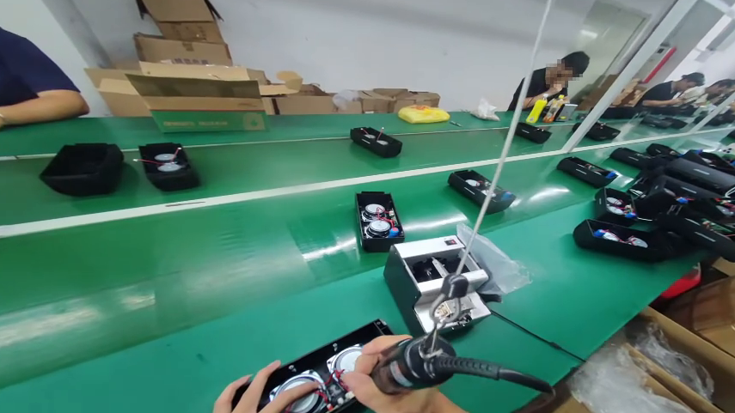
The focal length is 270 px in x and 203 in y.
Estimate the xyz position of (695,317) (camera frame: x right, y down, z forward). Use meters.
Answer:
(1.316, 0.582, 0.825)

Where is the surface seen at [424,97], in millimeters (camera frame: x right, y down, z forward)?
(668, -1596, 3154)

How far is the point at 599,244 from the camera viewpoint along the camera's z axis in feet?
2.097

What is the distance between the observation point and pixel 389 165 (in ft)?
3.677

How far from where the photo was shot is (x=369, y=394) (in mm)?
211

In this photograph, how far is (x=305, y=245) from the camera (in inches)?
25.77

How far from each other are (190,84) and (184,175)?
43.1 cm

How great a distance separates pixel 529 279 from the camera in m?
0.364

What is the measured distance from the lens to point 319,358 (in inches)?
15.24

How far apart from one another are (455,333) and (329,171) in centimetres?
82.3

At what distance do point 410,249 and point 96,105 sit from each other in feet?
8.198

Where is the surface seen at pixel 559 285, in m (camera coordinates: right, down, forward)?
(0.450, 0.245, 0.547)

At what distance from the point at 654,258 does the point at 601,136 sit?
1.369 meters

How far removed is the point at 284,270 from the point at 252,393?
0.993 ft

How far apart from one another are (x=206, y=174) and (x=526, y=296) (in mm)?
987

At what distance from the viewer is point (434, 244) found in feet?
1.476

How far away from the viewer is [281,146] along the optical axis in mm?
1117

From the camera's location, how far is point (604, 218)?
0.737 metres
